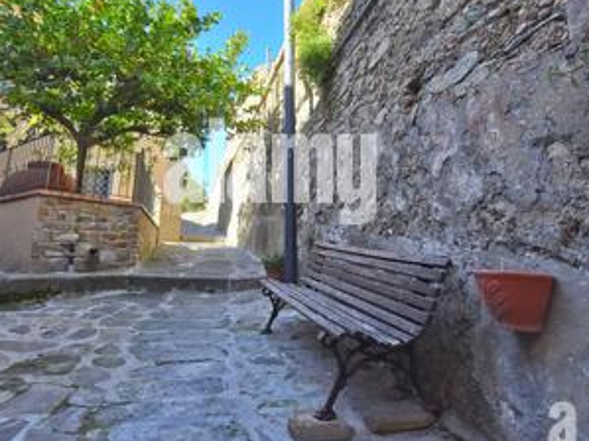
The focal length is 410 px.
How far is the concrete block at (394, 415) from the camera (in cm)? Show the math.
Endpoints: (363, 421), (433, 413)
Real span ≈ 36.1 cm
Span in pixels = √((433 − 363)² + (421 − 413)²) = 70 px
Depth = focal length × real span ÷ span in pixels = 410 × 36.1 ÷ 70 = 211.4 cm
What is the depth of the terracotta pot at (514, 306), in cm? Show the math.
Endpoints: (476, 284), (555, 284)
Real span ≈ 32.5 cm
Span in pixels = 555 − 476 = 79 px
Depth = focal length × real span ÷ span in pixels = 410 × 32.5 ÷ 79 = 168.7 cm
